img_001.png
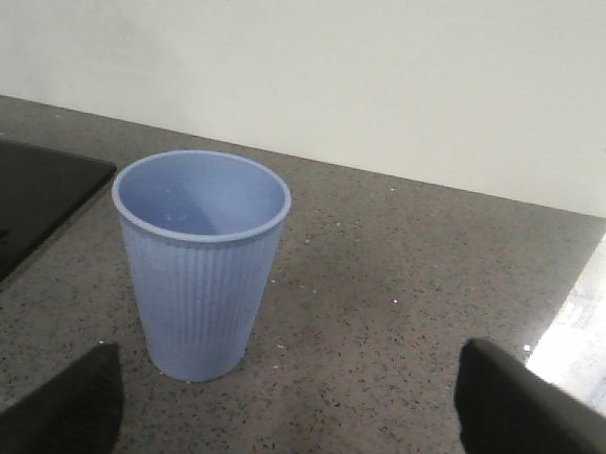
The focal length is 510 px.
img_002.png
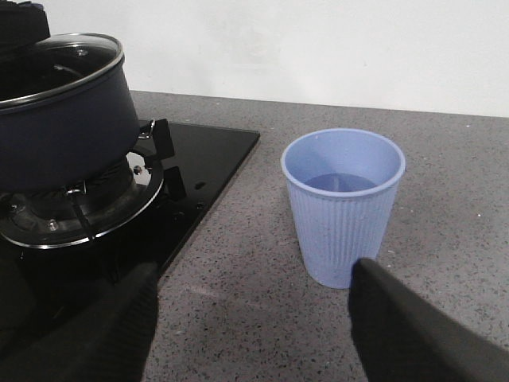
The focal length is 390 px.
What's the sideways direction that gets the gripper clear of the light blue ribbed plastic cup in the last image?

Left.

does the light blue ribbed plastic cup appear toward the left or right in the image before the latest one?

Left.

